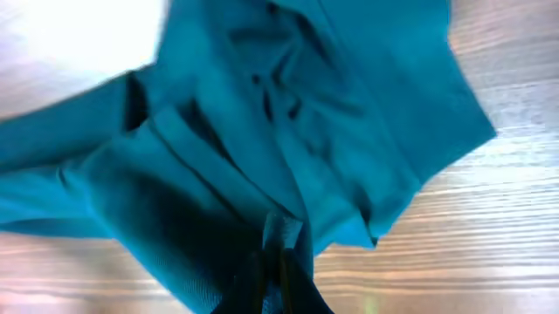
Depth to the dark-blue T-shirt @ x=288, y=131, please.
~236 mm
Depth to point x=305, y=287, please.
~64 mm
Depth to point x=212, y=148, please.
~223 mm
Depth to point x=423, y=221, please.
~281 mm
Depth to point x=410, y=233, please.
~291 mm
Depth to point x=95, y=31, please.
~237 mm
